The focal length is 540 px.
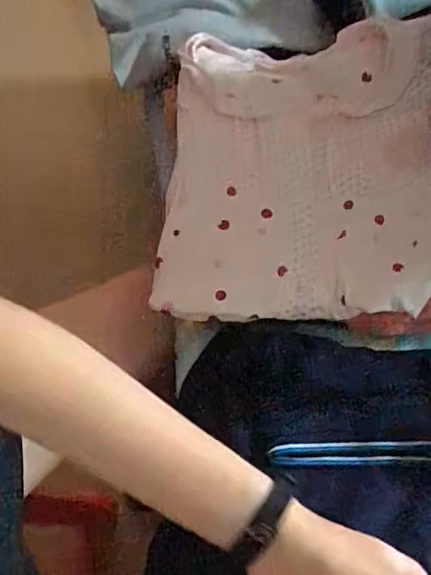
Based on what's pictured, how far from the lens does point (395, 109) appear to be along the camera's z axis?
0.487 metres

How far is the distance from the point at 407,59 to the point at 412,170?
111 mm

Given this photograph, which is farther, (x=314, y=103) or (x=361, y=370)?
(x=314, y=103)

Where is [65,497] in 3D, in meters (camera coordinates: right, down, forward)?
(-0.128, 0.179, 0.456)

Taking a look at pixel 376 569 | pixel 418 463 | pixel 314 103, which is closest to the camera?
pixel 376 569

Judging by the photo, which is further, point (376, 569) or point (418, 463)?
point (418, 463)

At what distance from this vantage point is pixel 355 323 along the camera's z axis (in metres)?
0.448

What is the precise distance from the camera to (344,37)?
539 millimetres

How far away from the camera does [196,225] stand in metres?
0.447

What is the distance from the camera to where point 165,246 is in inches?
17.69

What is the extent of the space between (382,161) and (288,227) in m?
0.108

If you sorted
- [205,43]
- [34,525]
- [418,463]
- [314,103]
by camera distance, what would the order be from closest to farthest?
[418,463], [34,525], [314,103], [205,43]

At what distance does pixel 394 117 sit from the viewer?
1.595 feet

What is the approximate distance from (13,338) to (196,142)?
10.51 inches

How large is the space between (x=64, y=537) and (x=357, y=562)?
27.2 cm

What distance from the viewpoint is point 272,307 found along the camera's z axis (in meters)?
0.438

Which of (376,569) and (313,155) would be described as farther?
(313,155)

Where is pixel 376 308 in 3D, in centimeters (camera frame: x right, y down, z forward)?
(13.0, 1.7, 42.7)

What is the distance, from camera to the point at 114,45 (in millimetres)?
644

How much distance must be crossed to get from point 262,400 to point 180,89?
0.308 meters

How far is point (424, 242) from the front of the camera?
1.449 ft

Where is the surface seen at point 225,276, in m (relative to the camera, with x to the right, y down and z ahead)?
(0.008, -0.008, 0.437)

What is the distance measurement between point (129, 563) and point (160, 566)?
1.05 inches
